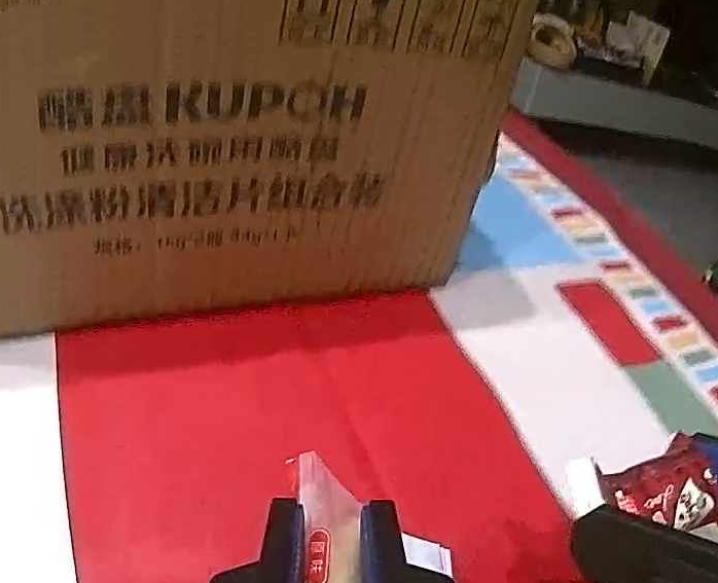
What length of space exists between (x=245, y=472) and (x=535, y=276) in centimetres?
18.9

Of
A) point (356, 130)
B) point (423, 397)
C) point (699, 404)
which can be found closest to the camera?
point (356, 130)

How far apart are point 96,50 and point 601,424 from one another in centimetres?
22.5

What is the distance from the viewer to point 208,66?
17.6 centimetres

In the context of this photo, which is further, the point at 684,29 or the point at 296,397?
the point at 684,29

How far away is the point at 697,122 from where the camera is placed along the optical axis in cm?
255.4

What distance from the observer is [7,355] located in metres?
0.206

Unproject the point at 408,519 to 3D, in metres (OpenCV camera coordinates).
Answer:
(0.016, 0.071, 0.188)

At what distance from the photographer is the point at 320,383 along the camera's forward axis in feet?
0.748

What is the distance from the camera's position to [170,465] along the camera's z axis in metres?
0.187

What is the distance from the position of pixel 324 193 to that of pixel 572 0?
2578 mm

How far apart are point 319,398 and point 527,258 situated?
15.6 cm

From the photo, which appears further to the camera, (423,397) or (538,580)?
(423,397)

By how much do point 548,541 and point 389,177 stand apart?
140mm

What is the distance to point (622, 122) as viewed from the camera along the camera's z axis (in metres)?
2.392

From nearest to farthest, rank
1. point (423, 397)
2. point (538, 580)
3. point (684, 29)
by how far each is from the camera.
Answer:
1. point (538, 580)
2. point (423, 397)
3. point (684, 29)

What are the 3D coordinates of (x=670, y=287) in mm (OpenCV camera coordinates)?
(181, -6, 337)

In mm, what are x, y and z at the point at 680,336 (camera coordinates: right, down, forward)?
(169, 20, 302)

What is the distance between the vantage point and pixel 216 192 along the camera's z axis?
0.207 meters

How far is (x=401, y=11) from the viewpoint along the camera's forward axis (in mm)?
188

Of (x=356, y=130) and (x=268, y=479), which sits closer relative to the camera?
(x=268, y=479)

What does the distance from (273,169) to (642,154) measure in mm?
2899

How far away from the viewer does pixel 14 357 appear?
0.676 feet
